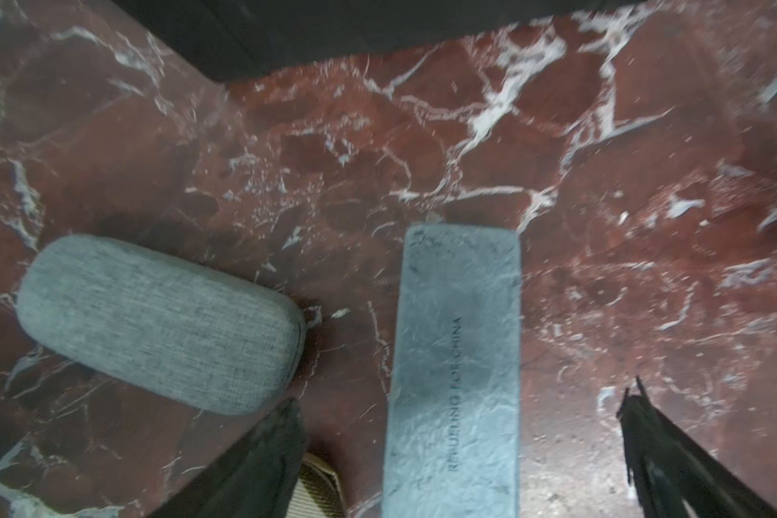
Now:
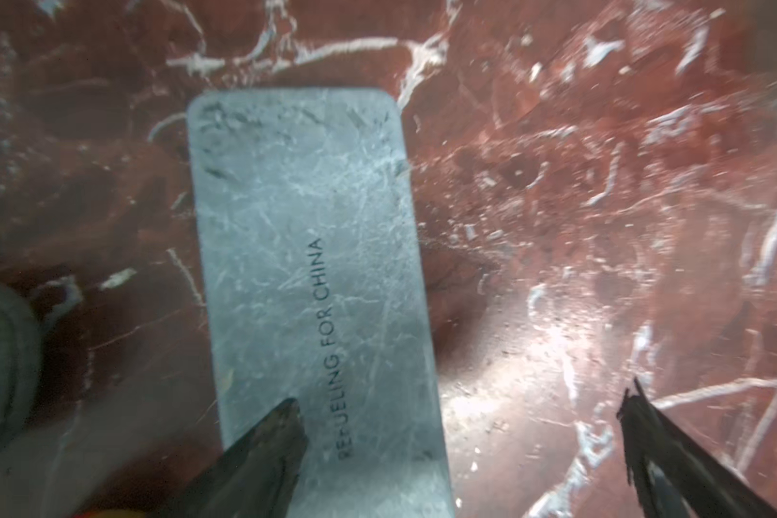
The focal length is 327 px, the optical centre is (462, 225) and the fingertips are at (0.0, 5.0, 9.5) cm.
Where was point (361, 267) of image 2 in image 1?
[481, 342]
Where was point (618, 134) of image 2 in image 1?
[694, 274]
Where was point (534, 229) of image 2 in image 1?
[609, 339]
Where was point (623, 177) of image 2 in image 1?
[697, 312]
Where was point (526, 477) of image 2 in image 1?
out of view
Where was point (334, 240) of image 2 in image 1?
[469, 320]
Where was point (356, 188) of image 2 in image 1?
[487, 290]
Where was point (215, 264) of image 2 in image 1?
[404, 321]
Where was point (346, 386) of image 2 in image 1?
[460, 419]
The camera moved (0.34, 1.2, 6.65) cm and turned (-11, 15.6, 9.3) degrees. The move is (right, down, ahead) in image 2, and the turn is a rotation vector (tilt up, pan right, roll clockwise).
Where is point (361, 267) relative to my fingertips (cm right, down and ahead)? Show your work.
In image 1: (481, 342)
Lens distortion: small
With the camera's turn undone = (481, 342) rotated by (11, -15.6, -9.3) degrees = (406, 279)
Disparity in x = 406 - 361 = 45 px
Pixels from centre = 406 - 462 = -56 px
Depth = (focal length · move right - pixels from centre · move ahead) / disparity = (327 · 0.34 - (-56) · 6.65) / 45 = (111.18 - (-372.4)) / 45 = 483.58 / 45 = 10.7 cm
Right of the camera = (x - centre x) · depth / focal length = (361 - 462) · 10.7 / 327 = -3.3 cm
Down from the camera = (y - centre y) · depth / focal length = (267 - 225) · 10.7 / 327 = 1.4 cm
From the fingertips = (right, down, depth) - fingertips = (-3.3, 1.4, 10.7) - (0.0, 5.0, 9.5) = (-3.3, -3.6, 1.2) cm
Between the fingers? no
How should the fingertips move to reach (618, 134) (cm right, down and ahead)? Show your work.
In image 1: (694, 274)
Lens distortion: small, but non-square pixels can throw off triangulation
Depth by eye ≈ 17.2 cm
Right of the camera ≈ 8.3 cm
Down from the camera ≈ -4.5 cm
From the fingertips = (right, down, depth) - fingertips = (8.3, -4.5, 17.2) - (0.0, 5.0, 9.5) = (8.3, -9.5, 7.7) cm
Between the fingers? no
